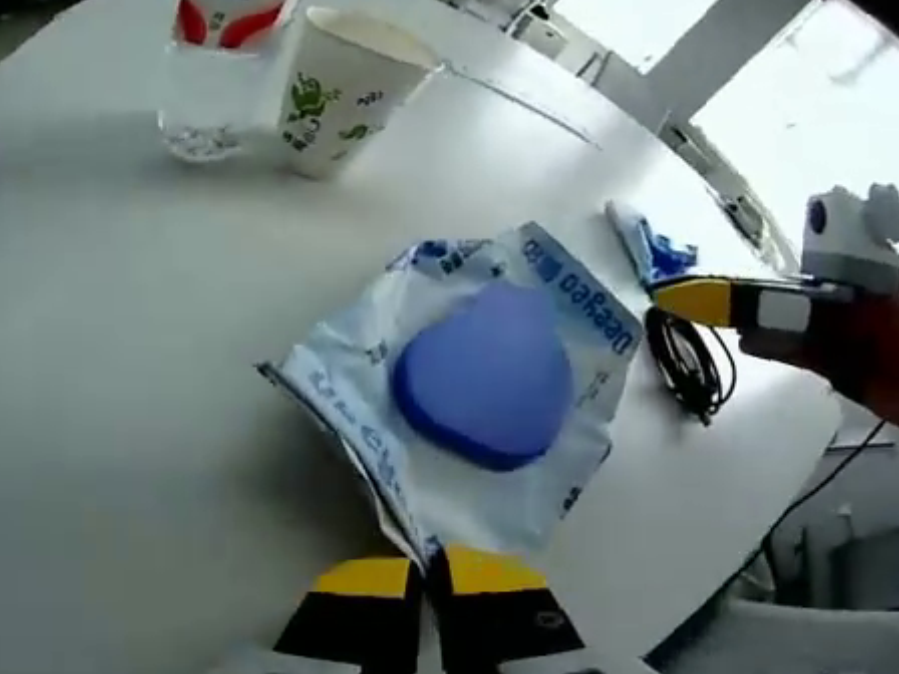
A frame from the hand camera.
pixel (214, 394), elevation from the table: 0.00 m
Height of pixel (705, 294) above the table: 0.07 m
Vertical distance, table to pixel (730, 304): 0.08 m
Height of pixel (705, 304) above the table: 0.07 m
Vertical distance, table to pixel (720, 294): 0.08 m
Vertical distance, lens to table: 0.13 m
